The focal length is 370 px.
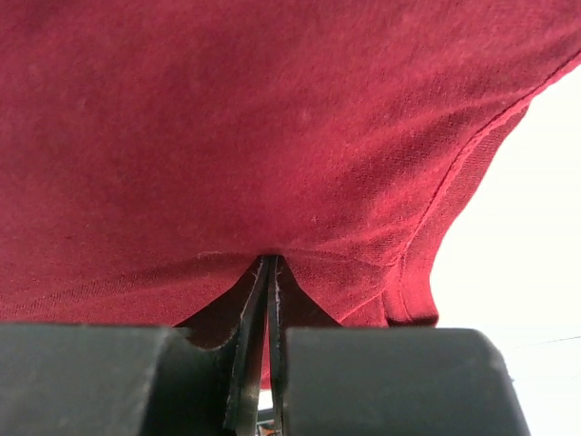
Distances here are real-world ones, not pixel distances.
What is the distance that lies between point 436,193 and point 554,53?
5.3cm

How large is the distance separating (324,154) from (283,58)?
0.106 ft

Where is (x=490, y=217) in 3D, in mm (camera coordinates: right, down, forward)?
(87, 0, 163)

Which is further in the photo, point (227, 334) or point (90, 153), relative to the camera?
point (90, 153)

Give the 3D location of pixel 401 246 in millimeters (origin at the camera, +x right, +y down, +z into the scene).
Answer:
(46, 12, 155)

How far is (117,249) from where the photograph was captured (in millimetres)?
135

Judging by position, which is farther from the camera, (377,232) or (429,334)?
(377,232)

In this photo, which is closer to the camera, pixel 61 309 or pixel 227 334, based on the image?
pixel 227 334

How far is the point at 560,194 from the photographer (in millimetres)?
160

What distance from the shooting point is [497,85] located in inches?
4.26

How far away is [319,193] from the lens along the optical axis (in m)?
0.13

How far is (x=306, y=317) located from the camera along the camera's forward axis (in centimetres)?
8.4

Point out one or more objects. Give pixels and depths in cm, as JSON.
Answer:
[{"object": "maroon t-shirt", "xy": [267, 131], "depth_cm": 11.2}]

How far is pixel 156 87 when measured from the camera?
0.10 m

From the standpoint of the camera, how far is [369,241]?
147 mm

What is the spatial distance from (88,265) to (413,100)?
12.6 cm

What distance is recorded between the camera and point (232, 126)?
0.11 m

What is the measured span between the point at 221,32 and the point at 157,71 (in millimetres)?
20
